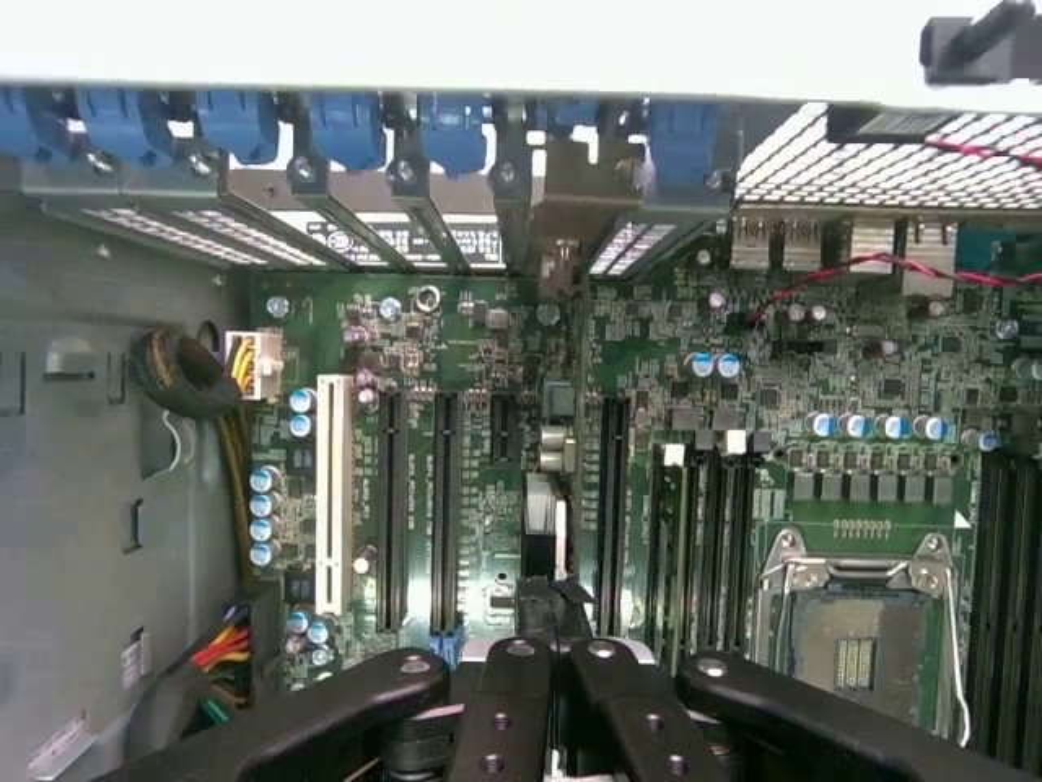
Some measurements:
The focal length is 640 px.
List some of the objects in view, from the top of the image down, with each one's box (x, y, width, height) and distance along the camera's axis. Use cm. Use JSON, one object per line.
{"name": "blue plastic clip", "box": [77, 88, 97, 80], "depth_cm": 11.4}
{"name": "blue plastic clip", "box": [195, 90, 85, 75], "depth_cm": 11.5}
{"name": "blue plastic clip", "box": [308, 93, 78, 78], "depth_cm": 11.4}
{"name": "blue plastic clip", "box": [418, 94, 69, 84], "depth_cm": 11.7}
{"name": "blue plastic clip", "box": [646, 101, 74, 88], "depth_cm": 11.5}
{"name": "blue silver capacitor", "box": [689, 352, 24, 26], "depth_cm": 23.1}
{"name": "blue silver capacitor", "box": [716, 354, 25, 26], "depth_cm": 23.1}
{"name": "white expansion slot", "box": [316, 375, 39, 241], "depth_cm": 23.0}
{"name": "blue silver capacitor", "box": [288, 388, 29, 26], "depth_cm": 23.3}
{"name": "black memory slot", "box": [430, 393, 32, 239], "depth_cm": 23.8}
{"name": "black memory slot", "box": [376, 393, 33, 237], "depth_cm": 24.0}
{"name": "black memory slot", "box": [596, 398, 34, 237], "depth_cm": 23.7}
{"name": "blue silver capacitor", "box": [804, 412, 33, 26], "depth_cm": 23.1}
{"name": "blue silver capacitor", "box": [288, 414, 26, 24], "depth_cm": 23.3}
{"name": "blue silver capacitor", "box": [838, 414, 33, 24], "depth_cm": 23.2}
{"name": "blue silver capacitor", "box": [912, 415, 36, 27], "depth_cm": 23.1}
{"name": "black memory slot", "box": [723, 456, 34, 196], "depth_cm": 23.6}
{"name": "blue silver capacitor", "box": [249, 466, 33, 28], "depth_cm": 23.4}
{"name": "blue silver capacitor", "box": [285, 609, 26, 26], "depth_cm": 23.8}

